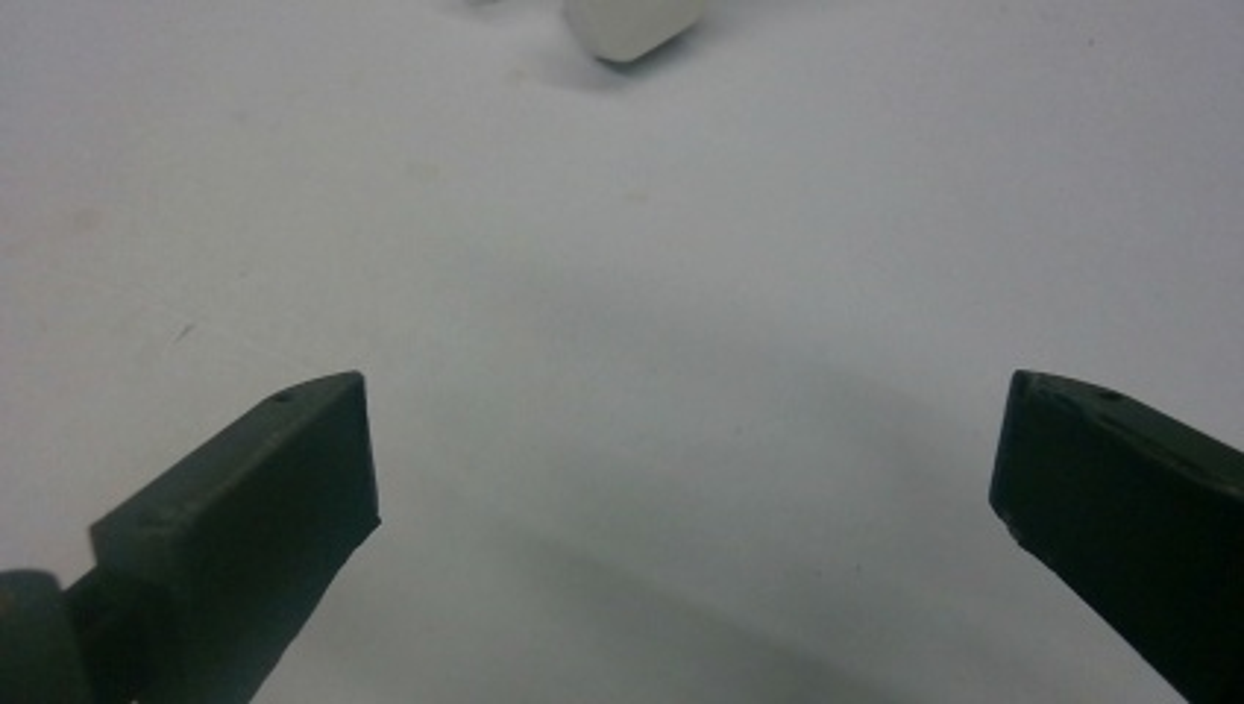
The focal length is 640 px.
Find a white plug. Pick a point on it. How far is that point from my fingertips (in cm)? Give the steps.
Where the fingertips would meet: pixel (671, 388), depth ≈ 11.2 cm
White plug: pixel (614, 33), depth ≈ 17.7 cm
Forward = object depth − fingertip depth = 17.7 − 11.2 = 6.5 cm
Right of the fingertips ≈ -1.1 cm
Down from the fingertips ≈ -9.5 cm
Total distance = √(forward² + right² + down²) = √(6.5² + (-1.1)² + (-9.5)²) = 11.6 cm
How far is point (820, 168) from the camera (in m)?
0.172
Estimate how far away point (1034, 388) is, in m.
0.083
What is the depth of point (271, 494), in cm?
6.8
